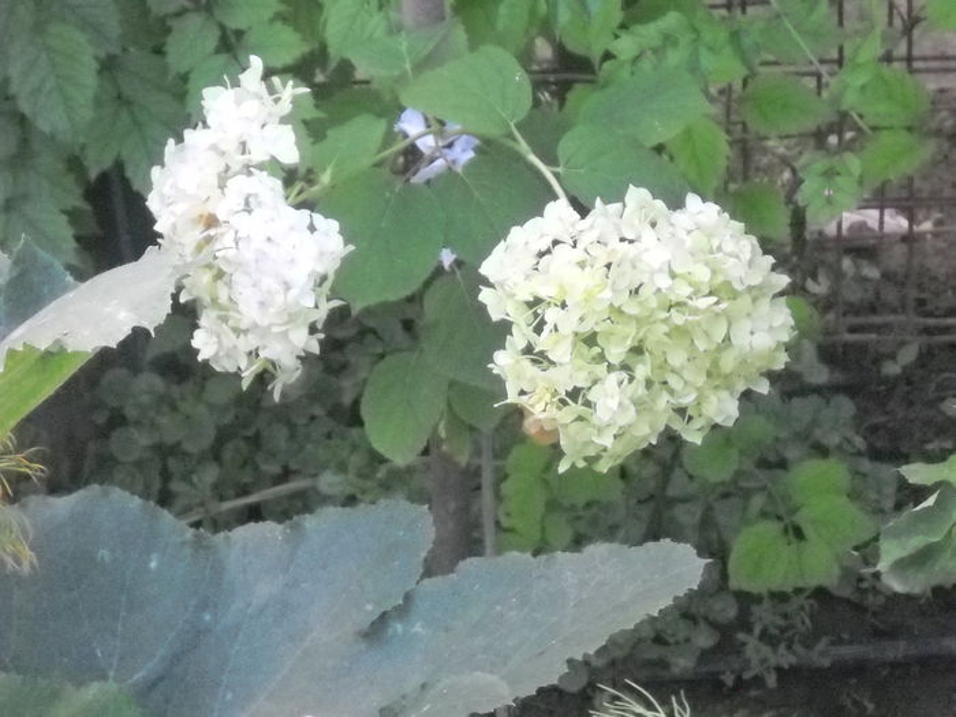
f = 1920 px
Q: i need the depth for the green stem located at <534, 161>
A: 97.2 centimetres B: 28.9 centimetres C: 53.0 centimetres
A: A
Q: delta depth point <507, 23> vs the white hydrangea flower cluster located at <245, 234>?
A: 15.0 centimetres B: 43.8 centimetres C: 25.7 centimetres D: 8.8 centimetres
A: A
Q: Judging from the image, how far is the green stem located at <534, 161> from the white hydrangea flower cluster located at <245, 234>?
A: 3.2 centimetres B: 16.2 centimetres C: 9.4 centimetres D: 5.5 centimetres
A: B
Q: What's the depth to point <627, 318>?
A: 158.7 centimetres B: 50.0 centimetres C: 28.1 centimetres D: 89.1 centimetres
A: D
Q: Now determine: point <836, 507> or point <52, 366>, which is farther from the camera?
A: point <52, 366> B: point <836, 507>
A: B
